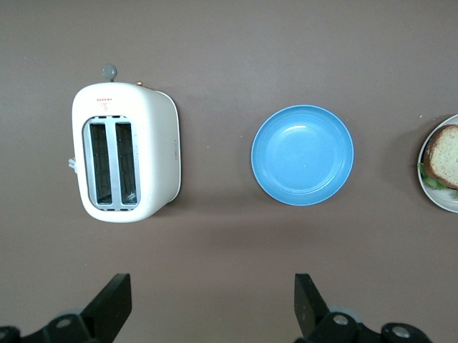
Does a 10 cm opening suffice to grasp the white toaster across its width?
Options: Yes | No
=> No
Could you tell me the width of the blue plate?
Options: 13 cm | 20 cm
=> 20 cm
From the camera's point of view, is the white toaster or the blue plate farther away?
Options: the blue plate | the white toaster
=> the blue plate
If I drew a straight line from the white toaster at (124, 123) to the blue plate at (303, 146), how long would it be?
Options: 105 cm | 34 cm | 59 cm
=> 34 cm
